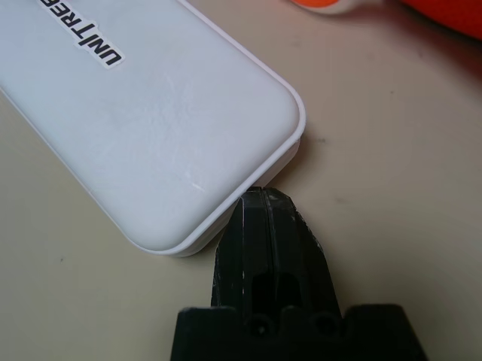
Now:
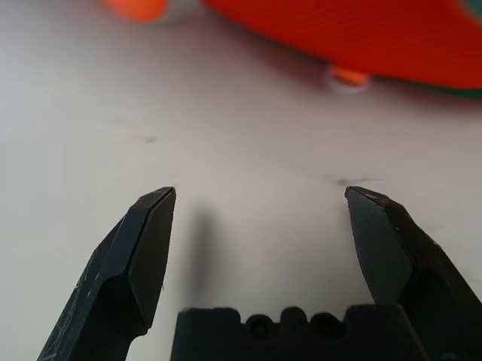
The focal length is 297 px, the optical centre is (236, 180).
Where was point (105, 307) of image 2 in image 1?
on the gripper
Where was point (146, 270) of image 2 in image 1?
on the gripper
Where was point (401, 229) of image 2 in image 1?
on the gripper
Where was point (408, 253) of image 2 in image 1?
on the gripper
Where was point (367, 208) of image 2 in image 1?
on the gripper
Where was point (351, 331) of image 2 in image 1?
on the gripper
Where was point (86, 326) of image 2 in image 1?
on the gripper
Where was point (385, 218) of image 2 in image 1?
on the gripper
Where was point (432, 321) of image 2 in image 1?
on the gripper
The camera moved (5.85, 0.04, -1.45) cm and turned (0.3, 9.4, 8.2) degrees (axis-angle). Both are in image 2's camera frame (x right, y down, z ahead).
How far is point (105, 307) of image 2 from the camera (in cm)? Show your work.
Same point in image 1: it moves with the camera, so can't triangulate
Depth by eye ≈ 7.2 cm
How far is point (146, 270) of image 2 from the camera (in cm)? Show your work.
Same point in image 1: it moves with the camera, so can't triangulate
Depth by eye ≈ 9.0 cm
